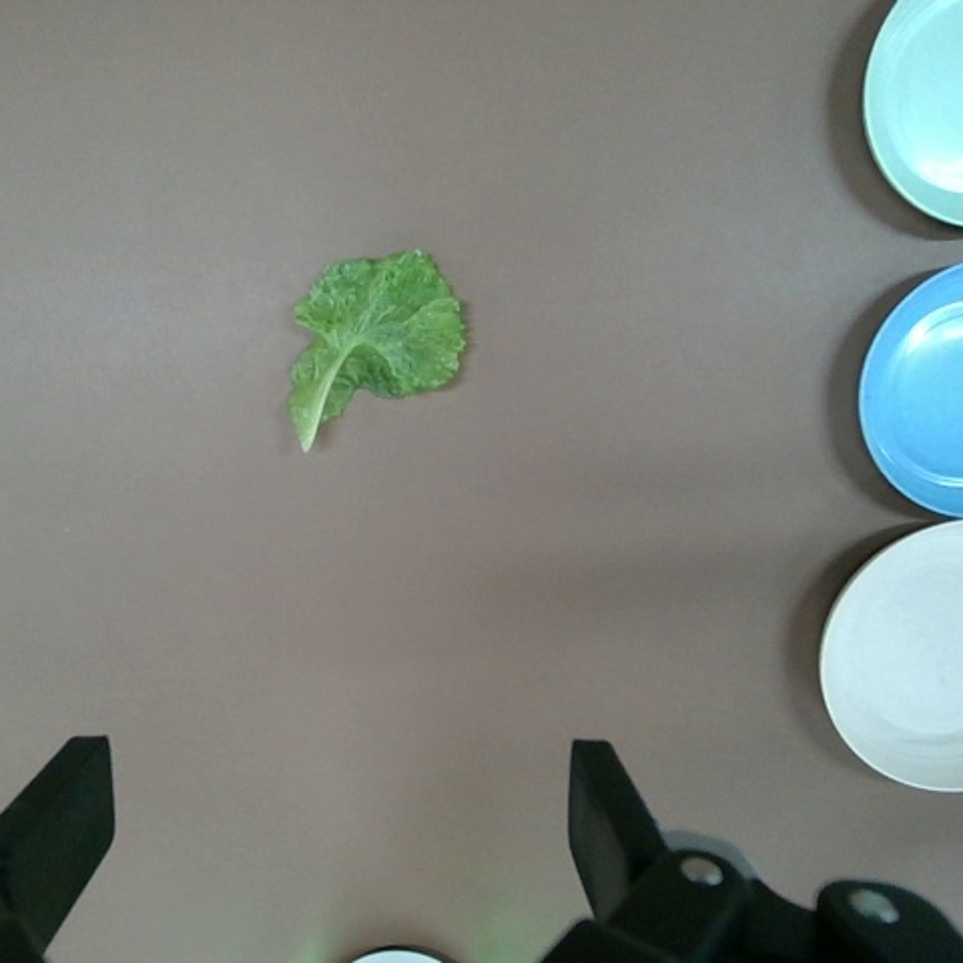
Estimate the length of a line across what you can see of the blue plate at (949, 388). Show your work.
Physical size ≈ 18.5 cm
Edges: (940, 271), (940, 514)
Size in the image = 514 - 271 = 243 px
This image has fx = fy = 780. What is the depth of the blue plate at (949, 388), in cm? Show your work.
Distance = focal length * physical size / size in the image = 780 * 18.5 / 243 = 59.4 cm
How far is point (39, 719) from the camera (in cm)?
66.6
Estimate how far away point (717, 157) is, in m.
0.586
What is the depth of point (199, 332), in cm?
61.6
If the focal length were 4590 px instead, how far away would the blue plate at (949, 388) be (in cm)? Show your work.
Distance = focal length * physical size / size in the image = 4590 * 18.5 / 243 = 349.4 cm
